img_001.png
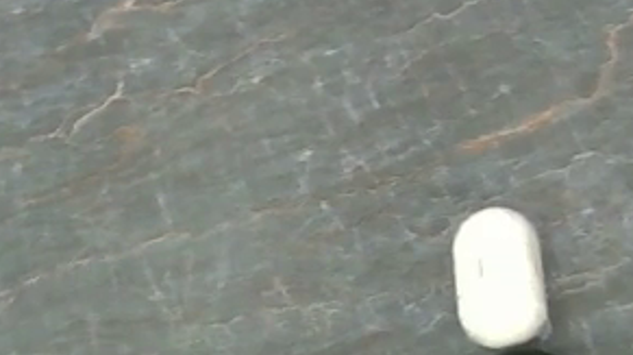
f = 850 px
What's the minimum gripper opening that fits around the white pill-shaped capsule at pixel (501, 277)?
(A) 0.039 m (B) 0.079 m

A

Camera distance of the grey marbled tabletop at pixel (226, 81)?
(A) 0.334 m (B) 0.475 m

B

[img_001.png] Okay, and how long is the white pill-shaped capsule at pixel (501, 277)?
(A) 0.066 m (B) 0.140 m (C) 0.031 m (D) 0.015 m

A

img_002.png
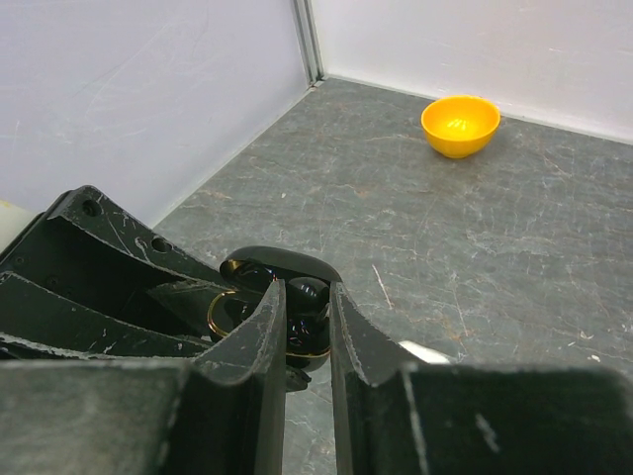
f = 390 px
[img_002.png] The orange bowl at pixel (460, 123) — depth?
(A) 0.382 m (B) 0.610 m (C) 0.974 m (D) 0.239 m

B

